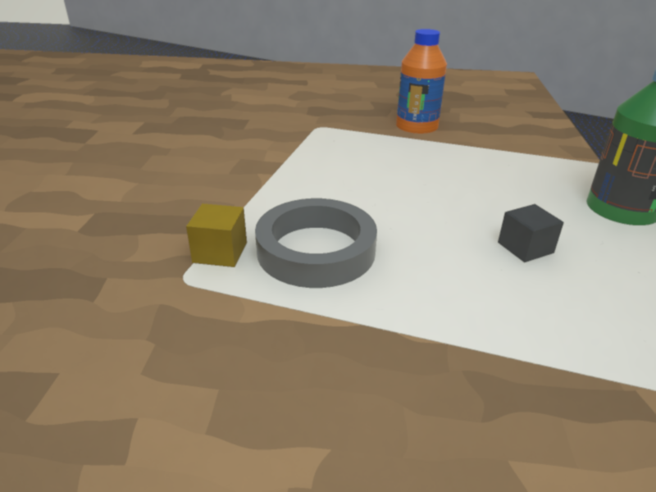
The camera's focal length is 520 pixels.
Prompt: Looking at this photo, what's the depth of the cube at [217, 234]? In m, please. Answer in a sentence.
Response: Measured from the camera, the cube at [217, 234] is 0.422 m away.

Prompt: Give the depth of the bottle at [421, 84] relative to the camera. In m, please. Answer in a sentence.
Response: In this image, the depth of the bottle at [421, 84] is roughly 0.651 m.

Prompt: From where the camera sits, does pixel [433, 139] lie nearer than pixel [548, 321]?
Response: no

Prompt: In this picture, how far from the camera is pixel [539, 229]? In m, please. Answer in a sentence.
Response: The estimated depth of pixel [539, 229] from the camera is 0.432 m.

Prompt: Pixel [586, 180]: more than 0.23 m from the lens or not?
Response: yes

